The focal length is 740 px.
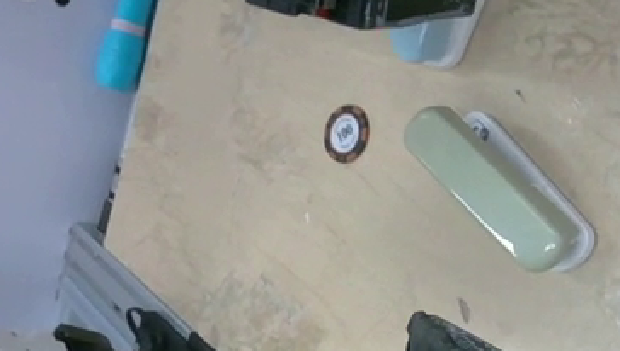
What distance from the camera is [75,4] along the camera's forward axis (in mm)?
742

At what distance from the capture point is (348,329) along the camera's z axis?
1.664 feet

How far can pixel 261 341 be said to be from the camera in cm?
57.0

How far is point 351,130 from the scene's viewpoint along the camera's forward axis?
520 millimetres

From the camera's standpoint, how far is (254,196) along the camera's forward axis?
595 millimetres

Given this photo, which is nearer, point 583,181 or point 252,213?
point 583,181

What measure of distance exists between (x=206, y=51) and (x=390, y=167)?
24.5 cm

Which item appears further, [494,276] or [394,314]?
[394,314]

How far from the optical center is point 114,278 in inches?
29.05

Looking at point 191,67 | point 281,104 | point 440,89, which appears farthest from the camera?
point 191,67

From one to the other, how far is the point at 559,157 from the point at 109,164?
54.6 centimetres

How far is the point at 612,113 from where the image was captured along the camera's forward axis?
1.295 feet

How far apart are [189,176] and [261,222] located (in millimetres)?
113

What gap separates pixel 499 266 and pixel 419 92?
12.2 centimetres

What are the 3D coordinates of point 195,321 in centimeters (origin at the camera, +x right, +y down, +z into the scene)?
(-10.2, 12.8, 63.7)

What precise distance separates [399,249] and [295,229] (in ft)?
0.325

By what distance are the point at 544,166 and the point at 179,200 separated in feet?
1.162

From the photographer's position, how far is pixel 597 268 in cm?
39.1

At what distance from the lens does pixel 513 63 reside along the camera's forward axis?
439mm

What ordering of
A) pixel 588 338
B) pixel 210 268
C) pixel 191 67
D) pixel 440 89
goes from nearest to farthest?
pixel 588 338 < pixel 440 89 < pixel 210 268 < pixel 191 67

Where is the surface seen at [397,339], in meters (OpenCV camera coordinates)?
(0.054, 0.105, 0.475)

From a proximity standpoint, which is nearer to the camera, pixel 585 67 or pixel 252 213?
pixel 585 67

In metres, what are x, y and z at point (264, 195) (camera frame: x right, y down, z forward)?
(-0.037, 0.016, 0.585)
